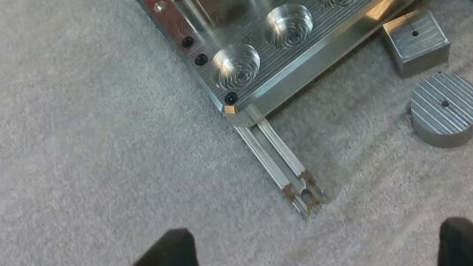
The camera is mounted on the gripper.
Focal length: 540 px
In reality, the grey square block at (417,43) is 4.2 cm wide.
